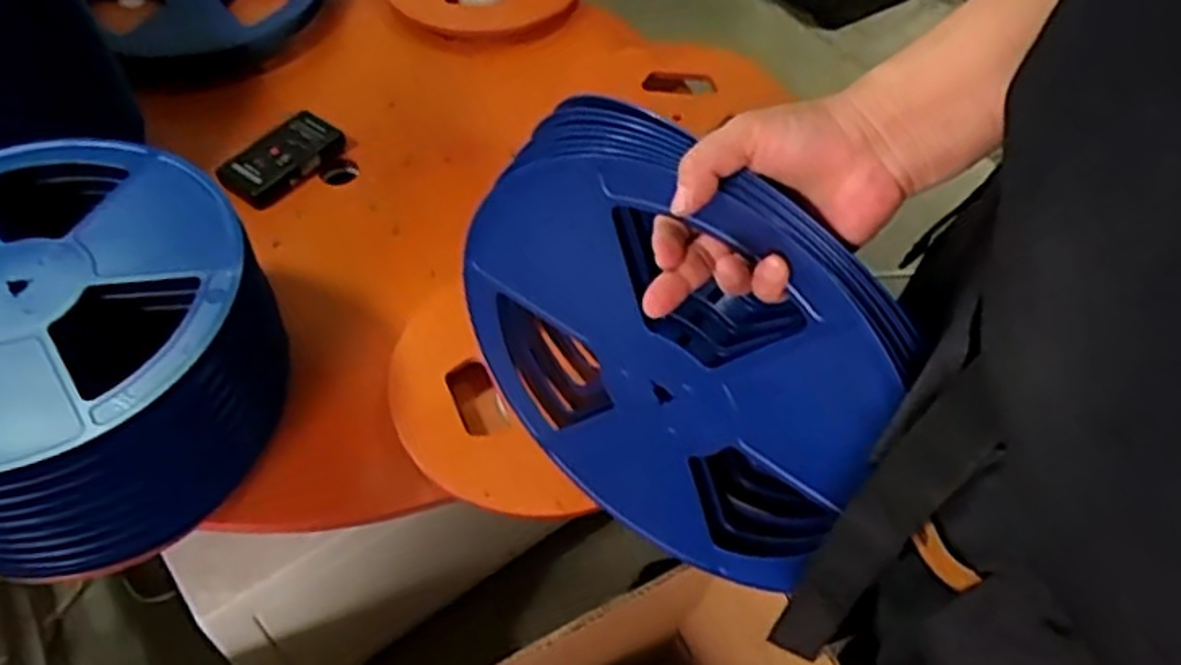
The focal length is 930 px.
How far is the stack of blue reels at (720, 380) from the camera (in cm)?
57.1
